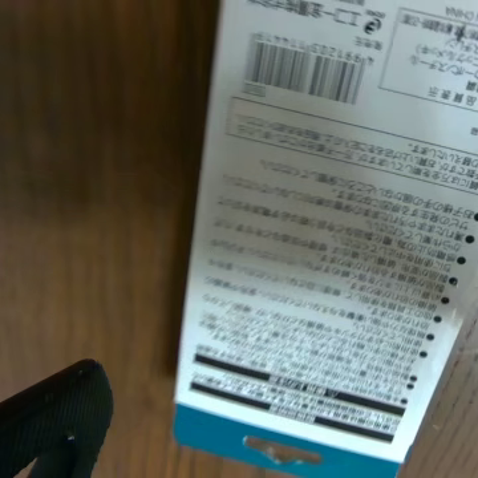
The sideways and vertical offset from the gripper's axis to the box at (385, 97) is 2 centimeters right and 6 centimeters up.
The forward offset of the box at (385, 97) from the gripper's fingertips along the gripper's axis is 3 centimeters.
